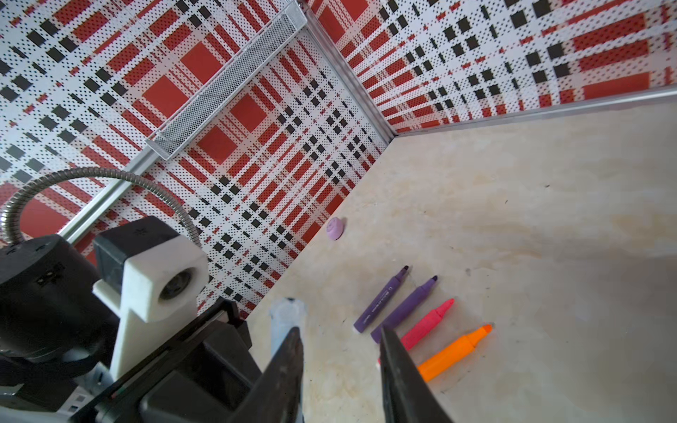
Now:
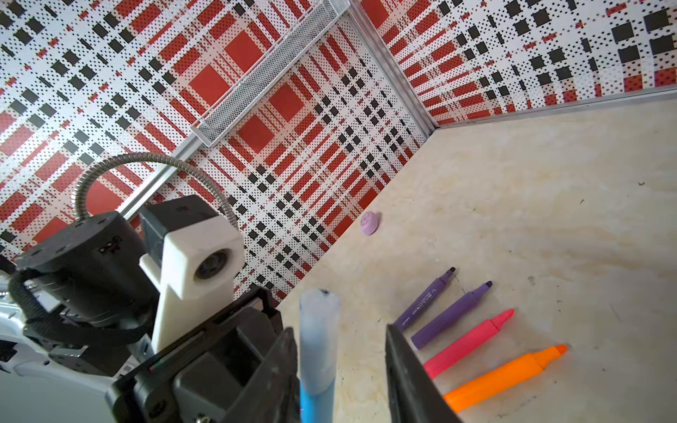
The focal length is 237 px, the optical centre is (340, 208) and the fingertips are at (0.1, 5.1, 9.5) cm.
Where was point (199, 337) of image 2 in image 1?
[164, 357]
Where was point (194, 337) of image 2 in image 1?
[158, 358]
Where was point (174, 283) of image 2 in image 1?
[137, 307]
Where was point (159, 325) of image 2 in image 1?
[119, 350]
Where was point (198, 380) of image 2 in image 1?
[166, 399]
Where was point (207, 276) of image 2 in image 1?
[172, 296]
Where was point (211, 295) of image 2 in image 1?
[176, 314]
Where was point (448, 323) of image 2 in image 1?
[402, 316]
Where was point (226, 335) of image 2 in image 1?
[193, 351]
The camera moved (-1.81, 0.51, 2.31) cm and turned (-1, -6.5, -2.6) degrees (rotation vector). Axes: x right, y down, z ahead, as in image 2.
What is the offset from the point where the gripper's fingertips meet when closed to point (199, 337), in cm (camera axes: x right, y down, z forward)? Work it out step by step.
In image 1: (164, 357)
Lens distortion: small
Corrected for the turn = (164, 357) rotated by (1, 6.5, 2.6) degrees = (198, 334)
Parallax in y = 334 - 337 = -3 px, too small to triangulate
Depth by eye ~ 14.9 cm
Right of the camera ~ -8.9 cm
Down from the camera ~ 7.6 cm
Offset = (right, down, depth) - fingertips = (-8.9, 7.6, 14.9) - (0.1, 5.1, 9.5) = (-9.0, 2.5, 5.4) cm
Between the fingers? no
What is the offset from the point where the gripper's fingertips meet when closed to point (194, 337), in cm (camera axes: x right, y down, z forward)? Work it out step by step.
In image 1: (158, 358)
Lens distortion: small
Corrected for the turn = (158, 358) rotated by (1, 6.5, 2.6) degrees = (193, 334)
Parallax in y = 334 - 337 = -3 px, too small to triangulate
Depth by eye ~ 15.0 cm
Right of the camera ~ -9.3 cm
Down from the camera ~ 7.7 cm
Offset = (right, down, depth) - fingertips = (-9.3, 7.7, 15.0) - (0.1, 5.1, 9.5) = (-9.4, 2.6, 5.5) cm
Between the fingers? no
